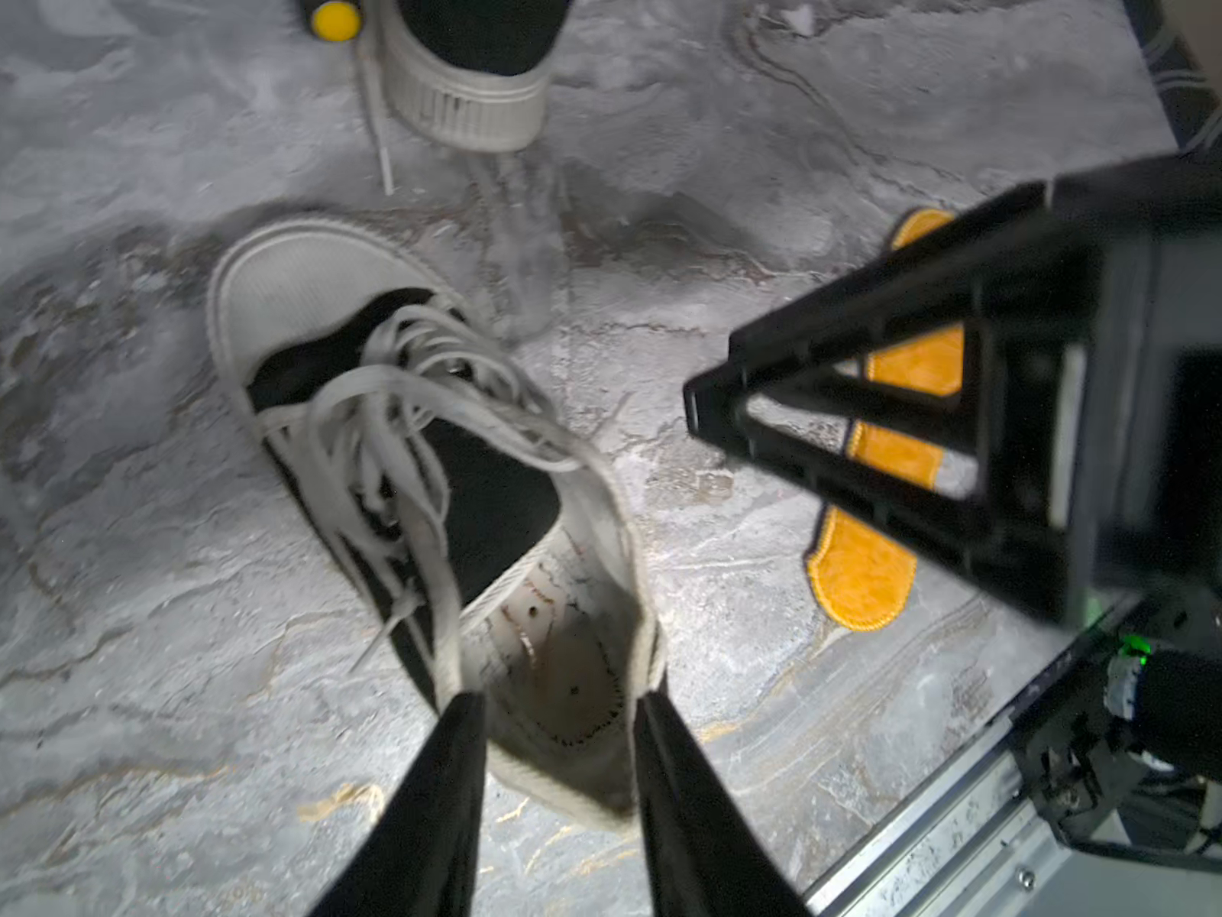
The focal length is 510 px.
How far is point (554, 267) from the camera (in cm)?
24.9
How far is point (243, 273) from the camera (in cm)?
18.2
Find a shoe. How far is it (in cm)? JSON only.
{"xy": [465, 52], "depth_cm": 19.2}
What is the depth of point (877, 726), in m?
0.28
